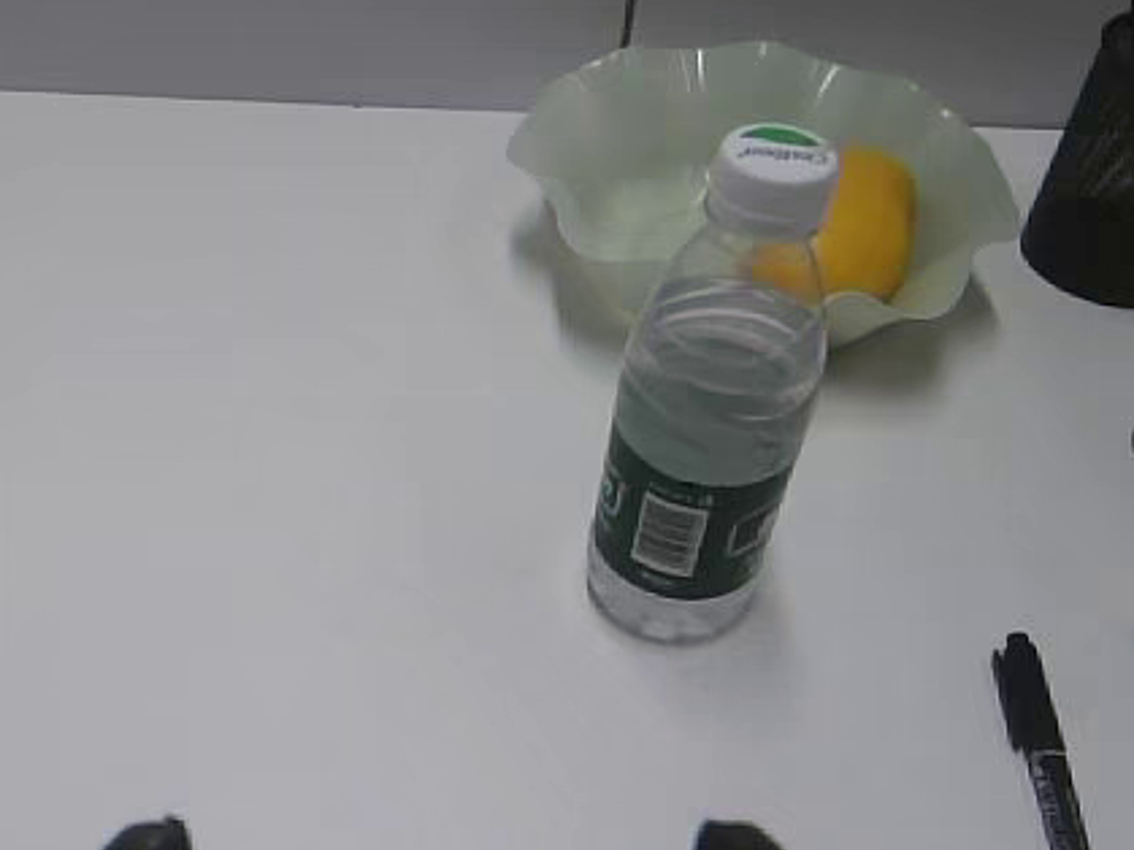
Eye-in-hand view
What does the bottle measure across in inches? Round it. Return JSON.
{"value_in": 2}
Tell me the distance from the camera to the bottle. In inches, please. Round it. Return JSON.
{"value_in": 15}
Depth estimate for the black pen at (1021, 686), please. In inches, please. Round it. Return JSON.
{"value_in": 17}
